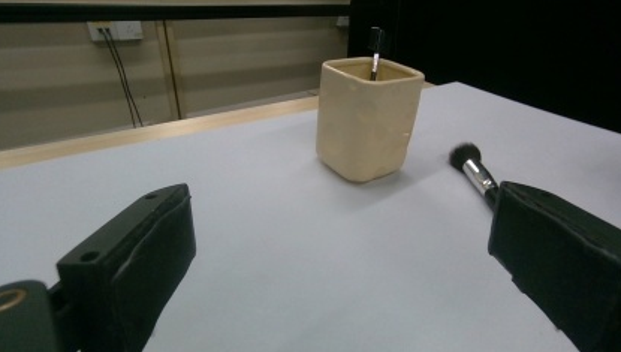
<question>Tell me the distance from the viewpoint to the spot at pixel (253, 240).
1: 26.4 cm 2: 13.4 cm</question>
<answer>1: 26.4 cm</answer>
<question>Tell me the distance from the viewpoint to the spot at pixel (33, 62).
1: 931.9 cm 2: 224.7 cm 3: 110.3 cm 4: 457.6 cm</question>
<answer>3: 110.3 cm</answer>
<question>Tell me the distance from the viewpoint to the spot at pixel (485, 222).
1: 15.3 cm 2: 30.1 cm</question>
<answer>2: 30.1 cm</answer>
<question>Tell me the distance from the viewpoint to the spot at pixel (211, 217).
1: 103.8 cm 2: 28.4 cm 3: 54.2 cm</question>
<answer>2: 28.4 cm</answer>
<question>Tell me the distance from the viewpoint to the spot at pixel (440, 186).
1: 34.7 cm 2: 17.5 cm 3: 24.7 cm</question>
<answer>1: 34.7 cm</answer>
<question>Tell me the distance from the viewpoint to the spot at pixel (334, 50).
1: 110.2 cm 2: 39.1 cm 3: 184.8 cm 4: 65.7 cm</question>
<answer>3: 184.8 cm</answer>
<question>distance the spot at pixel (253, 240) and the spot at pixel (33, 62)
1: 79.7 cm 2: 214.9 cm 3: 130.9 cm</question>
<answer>3: 130.9 cm</answer>
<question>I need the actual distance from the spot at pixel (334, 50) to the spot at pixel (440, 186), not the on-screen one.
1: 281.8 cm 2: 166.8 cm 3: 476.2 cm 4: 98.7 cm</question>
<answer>2: 166.8 cm</answer>
